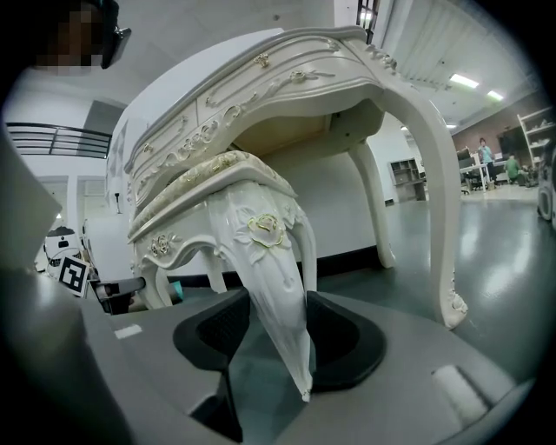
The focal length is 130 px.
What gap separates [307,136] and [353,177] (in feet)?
0.853

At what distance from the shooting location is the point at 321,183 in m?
0.553

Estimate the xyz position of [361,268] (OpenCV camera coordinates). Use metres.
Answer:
(0.395, 0.204, 0.546)

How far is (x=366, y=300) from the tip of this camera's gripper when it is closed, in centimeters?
43.0

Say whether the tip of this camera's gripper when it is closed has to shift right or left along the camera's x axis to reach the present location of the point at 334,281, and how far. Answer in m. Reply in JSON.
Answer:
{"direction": "right", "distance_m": 0.254}

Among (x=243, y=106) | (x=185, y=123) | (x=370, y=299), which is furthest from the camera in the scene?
(x=370, y=299)

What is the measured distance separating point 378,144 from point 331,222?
3440 mm

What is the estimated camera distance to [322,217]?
57.4 cm

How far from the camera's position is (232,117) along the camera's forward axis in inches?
7.99

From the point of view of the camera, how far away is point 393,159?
7.592 ft

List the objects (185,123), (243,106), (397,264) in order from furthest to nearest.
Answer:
(397,264) → (185,123) → (243,106)

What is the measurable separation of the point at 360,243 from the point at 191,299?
100.9 centimetres

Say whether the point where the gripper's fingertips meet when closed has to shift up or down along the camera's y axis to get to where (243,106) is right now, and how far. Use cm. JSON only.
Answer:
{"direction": "up", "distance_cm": 27.9}

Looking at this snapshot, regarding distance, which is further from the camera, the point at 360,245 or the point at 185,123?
the point at 360,245

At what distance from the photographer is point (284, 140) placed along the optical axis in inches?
17.44

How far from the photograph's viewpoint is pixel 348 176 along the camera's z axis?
514 mm

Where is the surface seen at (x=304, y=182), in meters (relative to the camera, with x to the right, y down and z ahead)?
(0.117, -0.200, 0.571)

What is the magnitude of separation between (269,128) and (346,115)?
0.284m

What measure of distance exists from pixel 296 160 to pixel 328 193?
0.201m

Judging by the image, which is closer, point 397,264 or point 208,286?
point 397,264

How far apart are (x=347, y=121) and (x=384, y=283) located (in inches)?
24.20

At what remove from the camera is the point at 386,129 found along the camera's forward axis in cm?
227.5

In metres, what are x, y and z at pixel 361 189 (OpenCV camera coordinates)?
(0.365, -0.159, 0.509)

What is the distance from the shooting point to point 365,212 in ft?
1.703

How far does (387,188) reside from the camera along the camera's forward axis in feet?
8.019

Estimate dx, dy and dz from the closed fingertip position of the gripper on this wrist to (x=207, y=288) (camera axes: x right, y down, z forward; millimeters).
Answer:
(-494, 383, 698)

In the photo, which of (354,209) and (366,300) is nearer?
(366,300)
